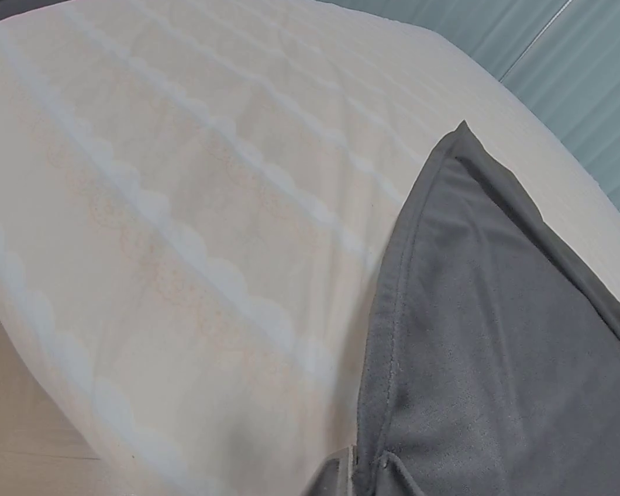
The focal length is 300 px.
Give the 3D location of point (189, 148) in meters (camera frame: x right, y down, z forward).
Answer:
(-0.077, -0.064, 0.190)

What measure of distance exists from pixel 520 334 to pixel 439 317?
8.4 cm

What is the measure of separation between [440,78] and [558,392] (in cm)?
59.7

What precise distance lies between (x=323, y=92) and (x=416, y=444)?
1.018 ft

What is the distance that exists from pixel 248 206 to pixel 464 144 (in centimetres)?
26.1

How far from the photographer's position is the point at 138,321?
0.407ft

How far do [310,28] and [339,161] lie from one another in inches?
13.27

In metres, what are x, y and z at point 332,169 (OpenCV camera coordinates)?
(0.016, -0.058, 0.226)

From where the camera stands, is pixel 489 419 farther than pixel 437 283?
No

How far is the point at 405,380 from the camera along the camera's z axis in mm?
134

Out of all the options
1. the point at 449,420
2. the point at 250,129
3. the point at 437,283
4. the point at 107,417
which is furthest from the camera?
the point at 250,129

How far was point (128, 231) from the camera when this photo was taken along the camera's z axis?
14.5 cm

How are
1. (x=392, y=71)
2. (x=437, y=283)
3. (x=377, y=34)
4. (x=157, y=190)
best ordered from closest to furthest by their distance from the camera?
(x=157, y=190) → (x=437, y=283) → (x=392, y=71) → (x=377, y=34)

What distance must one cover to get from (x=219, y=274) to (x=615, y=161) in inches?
69.92

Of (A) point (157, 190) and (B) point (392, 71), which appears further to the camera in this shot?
(B) point (392, 71)

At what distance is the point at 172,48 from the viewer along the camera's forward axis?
26.1cm

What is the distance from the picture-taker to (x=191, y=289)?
0.458 feet

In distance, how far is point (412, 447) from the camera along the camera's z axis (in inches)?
4.44

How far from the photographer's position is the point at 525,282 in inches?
9.00

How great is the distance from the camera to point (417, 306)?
0.17 m

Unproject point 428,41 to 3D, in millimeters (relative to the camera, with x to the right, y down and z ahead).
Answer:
(340, -668, 830)

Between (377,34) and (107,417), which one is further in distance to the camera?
(377,34)

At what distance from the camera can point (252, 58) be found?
0.30 m
